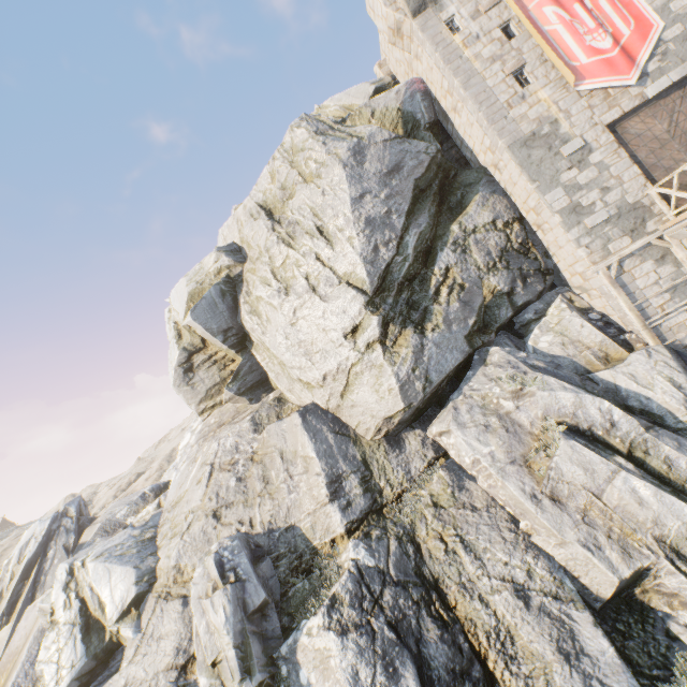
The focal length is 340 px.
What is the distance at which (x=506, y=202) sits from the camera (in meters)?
14.1

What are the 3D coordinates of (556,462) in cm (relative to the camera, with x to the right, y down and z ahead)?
(596, 332, 960)

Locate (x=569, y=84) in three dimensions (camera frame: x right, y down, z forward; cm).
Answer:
(807, -926, 1227)

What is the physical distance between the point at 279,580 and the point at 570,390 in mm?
10790

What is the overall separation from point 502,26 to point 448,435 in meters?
15.3

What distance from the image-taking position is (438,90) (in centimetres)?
1465

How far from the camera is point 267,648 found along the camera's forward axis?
9.44 metres

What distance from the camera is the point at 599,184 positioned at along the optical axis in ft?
39.1

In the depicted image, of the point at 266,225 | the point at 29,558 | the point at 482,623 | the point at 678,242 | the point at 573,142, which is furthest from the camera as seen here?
the point at 29,558

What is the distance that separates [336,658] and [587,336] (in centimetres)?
1242

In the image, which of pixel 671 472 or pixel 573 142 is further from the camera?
pixel 573 142

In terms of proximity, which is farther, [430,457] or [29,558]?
[29,558]

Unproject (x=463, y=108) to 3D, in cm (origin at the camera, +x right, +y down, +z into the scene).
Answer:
(477, -935, 1369)

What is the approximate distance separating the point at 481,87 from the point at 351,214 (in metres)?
6.71

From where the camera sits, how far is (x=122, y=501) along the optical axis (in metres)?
18.6

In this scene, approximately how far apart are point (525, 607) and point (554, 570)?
1216 mm

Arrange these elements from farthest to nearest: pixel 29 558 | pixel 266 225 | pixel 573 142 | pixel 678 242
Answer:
pixel 29 558 → pixel 266 225 → pixel 573 142 → pixel 678 242

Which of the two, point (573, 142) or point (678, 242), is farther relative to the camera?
point (573, 142)

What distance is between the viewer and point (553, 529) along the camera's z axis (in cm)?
913

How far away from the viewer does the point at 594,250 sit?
1186 cm

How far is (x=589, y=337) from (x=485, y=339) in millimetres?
3391

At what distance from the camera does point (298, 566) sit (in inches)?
435

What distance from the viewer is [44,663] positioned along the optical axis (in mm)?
11812
